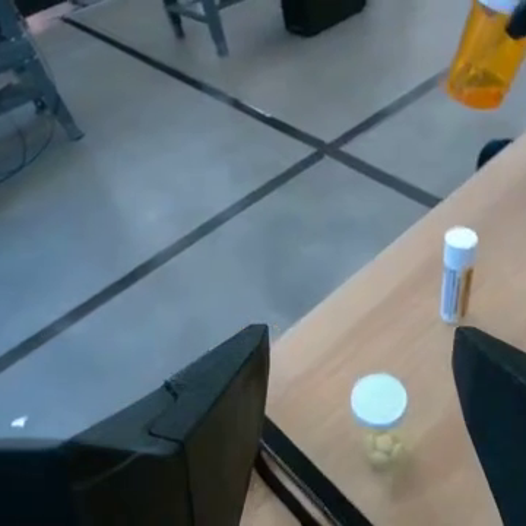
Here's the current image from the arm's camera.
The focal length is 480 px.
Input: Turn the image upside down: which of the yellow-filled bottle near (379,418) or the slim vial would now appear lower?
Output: the slim vial
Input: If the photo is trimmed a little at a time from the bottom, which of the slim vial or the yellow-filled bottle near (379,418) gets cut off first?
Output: the yellow-filled bottle
